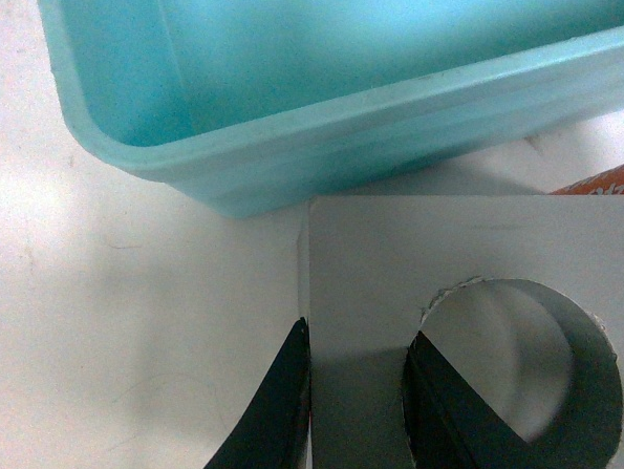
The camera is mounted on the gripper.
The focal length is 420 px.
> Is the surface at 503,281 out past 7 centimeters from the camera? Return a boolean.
true
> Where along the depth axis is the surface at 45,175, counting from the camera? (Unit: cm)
17.1
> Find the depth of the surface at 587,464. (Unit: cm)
9.4
